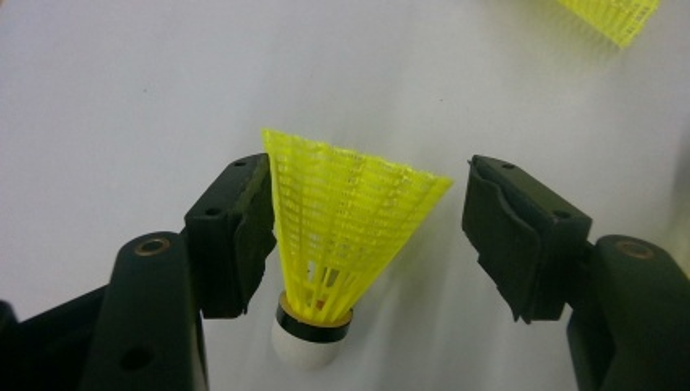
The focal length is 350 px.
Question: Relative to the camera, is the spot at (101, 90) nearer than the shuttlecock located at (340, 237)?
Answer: No

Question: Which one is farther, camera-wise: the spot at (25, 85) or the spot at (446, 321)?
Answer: spot at (25, 85)

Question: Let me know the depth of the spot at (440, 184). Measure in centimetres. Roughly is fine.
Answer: 10

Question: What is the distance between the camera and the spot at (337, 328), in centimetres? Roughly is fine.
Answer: 11

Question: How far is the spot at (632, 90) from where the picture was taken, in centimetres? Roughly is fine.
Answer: 13

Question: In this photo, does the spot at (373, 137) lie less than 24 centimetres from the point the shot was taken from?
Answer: Yes

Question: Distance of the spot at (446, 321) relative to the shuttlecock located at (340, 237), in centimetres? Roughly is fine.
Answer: 6

